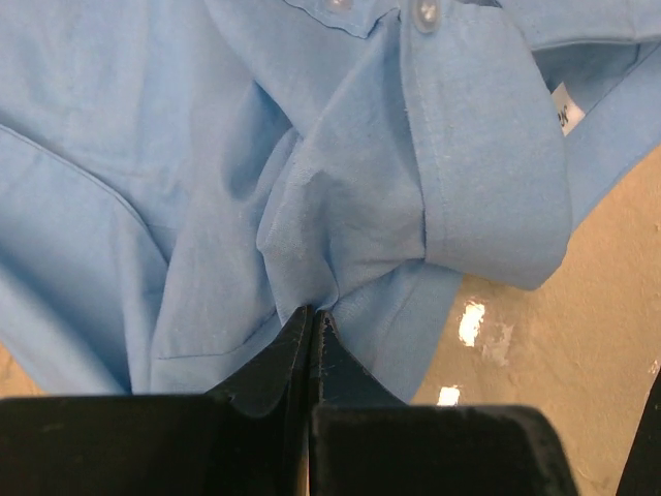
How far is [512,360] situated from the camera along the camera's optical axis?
192mm

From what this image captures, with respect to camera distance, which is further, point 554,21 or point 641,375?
point 641,375

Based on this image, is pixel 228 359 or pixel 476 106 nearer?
pixel 476 106

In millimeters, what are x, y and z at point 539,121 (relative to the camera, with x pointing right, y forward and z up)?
(62, 122, 40)

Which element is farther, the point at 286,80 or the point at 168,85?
the point at 168,85

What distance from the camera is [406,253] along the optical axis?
137mm

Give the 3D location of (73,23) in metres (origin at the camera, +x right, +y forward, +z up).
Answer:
(-0.137, 0.207, 0.119)

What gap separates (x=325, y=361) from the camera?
0.307 ft

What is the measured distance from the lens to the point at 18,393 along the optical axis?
227 millimetres

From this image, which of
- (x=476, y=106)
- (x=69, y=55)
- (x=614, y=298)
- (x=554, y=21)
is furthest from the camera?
(x=69, y=55)

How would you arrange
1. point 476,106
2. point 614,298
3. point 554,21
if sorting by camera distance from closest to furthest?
point 476,106, point 554,21, point 614,298

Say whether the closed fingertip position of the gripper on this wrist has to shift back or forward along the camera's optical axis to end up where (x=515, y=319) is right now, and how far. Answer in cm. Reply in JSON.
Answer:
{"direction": "forward", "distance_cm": 4.2}

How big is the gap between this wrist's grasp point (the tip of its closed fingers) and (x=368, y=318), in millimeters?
22

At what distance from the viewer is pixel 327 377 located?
84 millimetres

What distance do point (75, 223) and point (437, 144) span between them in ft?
0.641

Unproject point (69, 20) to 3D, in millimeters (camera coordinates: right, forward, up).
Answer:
(-139, 207, 120)

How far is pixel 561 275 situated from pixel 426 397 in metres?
0.087

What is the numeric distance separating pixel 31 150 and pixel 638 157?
0.299m

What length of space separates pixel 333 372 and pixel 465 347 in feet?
0.413

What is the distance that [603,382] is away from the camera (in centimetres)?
18.7

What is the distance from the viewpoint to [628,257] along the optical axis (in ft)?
0.595

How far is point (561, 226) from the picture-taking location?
128 mm

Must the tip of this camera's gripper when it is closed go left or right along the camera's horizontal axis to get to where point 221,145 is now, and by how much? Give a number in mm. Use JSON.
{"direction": "left", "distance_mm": 41}

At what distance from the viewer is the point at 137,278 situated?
7.75 inches

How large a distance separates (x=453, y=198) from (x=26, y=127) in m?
0.229

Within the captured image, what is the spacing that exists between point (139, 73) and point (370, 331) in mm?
174

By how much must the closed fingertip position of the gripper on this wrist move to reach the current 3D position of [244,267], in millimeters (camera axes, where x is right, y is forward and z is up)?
(-28, 8, 18)
